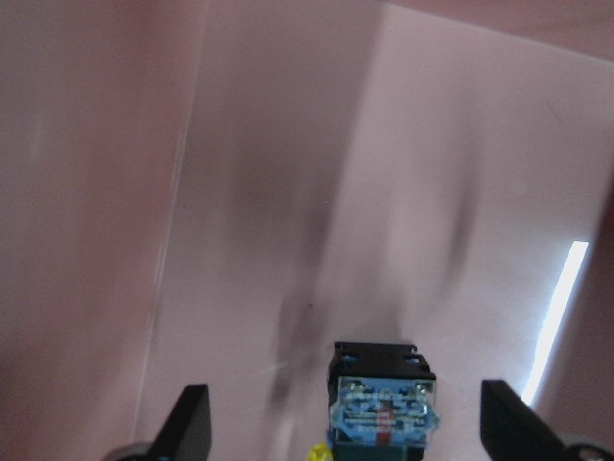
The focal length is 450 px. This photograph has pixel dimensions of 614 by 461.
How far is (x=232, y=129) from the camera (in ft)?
0.520

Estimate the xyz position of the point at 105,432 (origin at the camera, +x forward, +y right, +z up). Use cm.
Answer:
(15.7, -7.2, -7.1)

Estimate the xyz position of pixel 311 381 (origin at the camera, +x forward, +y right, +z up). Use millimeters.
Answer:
(176, 1, -59)

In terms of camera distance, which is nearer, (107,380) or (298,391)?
(107,380)

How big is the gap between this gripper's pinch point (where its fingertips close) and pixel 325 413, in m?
0.024

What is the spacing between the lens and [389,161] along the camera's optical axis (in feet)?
0.530

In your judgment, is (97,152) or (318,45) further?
(318,45)

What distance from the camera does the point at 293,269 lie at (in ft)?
0.552

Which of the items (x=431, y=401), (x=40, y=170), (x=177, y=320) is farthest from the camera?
(x=177, y=320)

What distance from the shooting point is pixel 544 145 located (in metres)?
0.161

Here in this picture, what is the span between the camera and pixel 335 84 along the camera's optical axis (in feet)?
0.514

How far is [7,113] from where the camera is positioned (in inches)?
3.14

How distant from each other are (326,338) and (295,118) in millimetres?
84

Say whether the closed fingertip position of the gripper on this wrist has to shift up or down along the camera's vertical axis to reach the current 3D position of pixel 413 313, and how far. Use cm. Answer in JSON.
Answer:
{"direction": "up", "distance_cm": 2.6}

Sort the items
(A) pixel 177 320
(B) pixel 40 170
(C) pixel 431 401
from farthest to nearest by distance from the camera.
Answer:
(A) pixel 177 320 → (C) pixel 431 401 → (B) pixel 40 170

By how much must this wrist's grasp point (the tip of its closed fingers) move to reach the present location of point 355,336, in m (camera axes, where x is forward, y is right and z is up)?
(0.013, 0.006, 0.017)

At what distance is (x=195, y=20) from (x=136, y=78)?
0.136 ft

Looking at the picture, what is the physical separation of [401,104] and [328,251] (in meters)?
0.059

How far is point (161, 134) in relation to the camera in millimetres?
144

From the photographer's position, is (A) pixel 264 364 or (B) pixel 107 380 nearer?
(B) pixel 107 380

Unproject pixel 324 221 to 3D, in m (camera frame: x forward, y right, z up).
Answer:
(0.165, 0.006, 0.004)

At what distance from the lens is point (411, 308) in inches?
6.75

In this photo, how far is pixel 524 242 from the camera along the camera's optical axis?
167 mm

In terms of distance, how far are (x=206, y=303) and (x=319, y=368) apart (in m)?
0.051

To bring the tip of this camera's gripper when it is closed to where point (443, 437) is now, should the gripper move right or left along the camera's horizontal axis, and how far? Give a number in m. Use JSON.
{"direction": "right", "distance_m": 0.043}

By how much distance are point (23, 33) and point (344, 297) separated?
0.127 metres

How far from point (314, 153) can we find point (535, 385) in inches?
5.00
